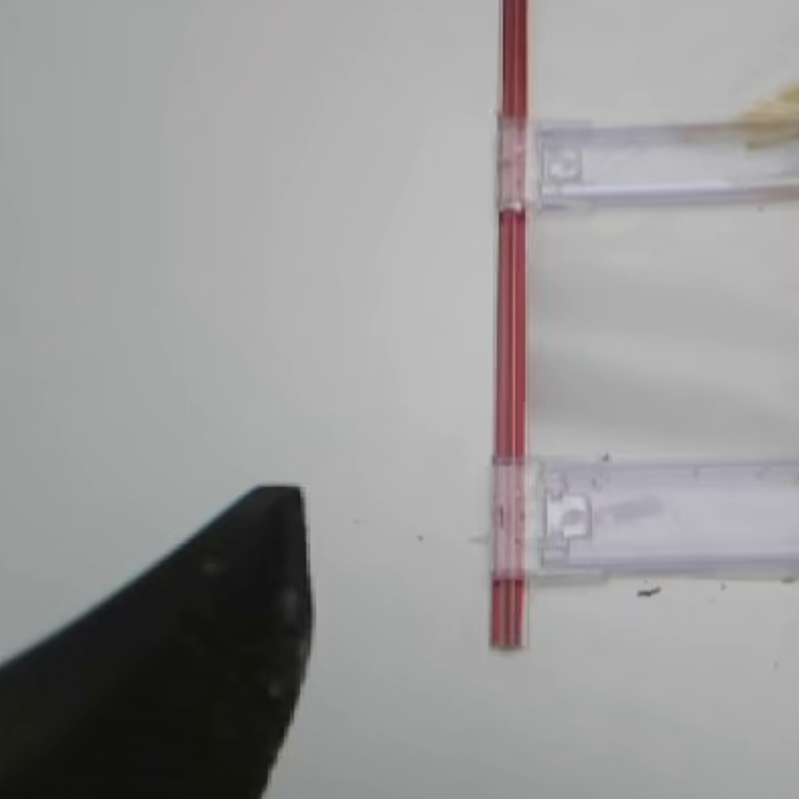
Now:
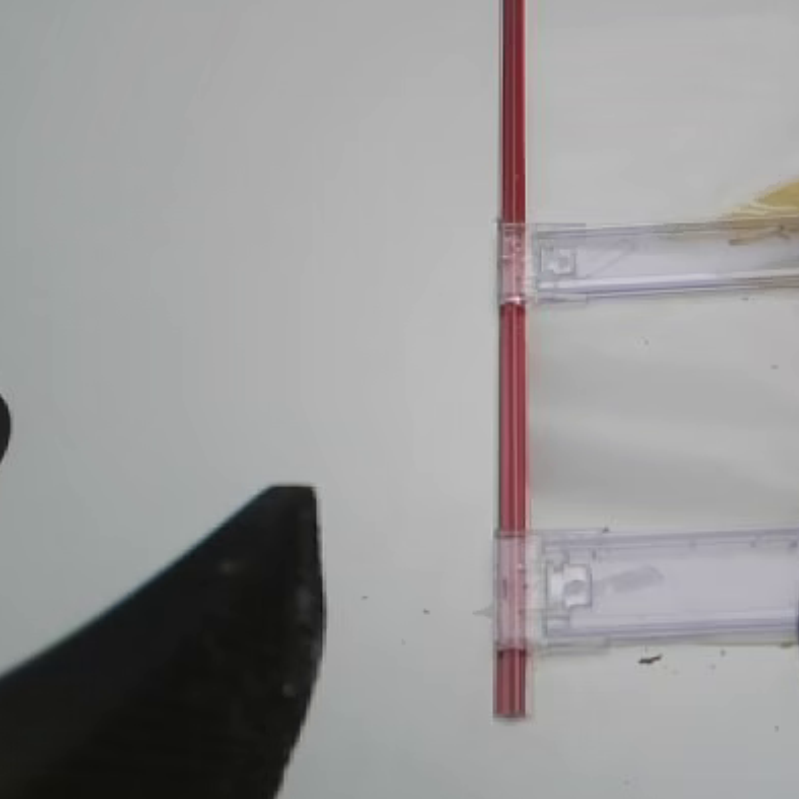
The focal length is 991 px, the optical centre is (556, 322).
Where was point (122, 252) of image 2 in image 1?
[93, 143]
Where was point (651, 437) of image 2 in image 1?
[656, 359]
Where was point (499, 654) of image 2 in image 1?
[495, 583]
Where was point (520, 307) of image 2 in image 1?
[520, 214]
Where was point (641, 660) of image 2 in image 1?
[641, 592]
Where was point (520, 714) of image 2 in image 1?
[516, 646]
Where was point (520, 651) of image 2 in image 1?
[516, 582]
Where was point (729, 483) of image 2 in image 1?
[736, 410]
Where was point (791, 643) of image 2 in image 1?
[794, 578]
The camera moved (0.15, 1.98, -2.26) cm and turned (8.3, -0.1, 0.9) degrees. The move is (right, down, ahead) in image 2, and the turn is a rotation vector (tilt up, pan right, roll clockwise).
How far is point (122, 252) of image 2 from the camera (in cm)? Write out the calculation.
Same point in image 1: (93, 143)
Lens distortion: small
Without the rotation = (93, 143) rotated by (-8.3, 0.1, -0.9) degrees = (100, 296)
Disparity in y = 296 - 252 = 44 px
Pixels from centre = 296 - 322 = -26 px
Depth = (focal length × move down - pixels from centre × move ahead) / disparity = (991 × 1.98 - (-26) × (-2.26)) / 44 = (1962.18 - 58.76) / 44 = 1903.42 / 44 = 43.3 cm
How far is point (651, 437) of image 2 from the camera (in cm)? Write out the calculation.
Same point in image 1: (656, 359)
Lens distortion: small
Without the rotation = (656, 359) rotated by (-8.3, 0.1, -0.9) degrees = (661, 503)
Disparity in y = 503 - 437 = 66 px
Pixels from centre = 503 - 322 = 181 px
Depth = (focal length × move down - pixels from centre × move ahead) / disparity = (991 × 1.98 - 181 × (-2.26)) / 66 = (1962.18 - (-409.06)) / 66 = 2371.24 / 66 = 35.9 cm
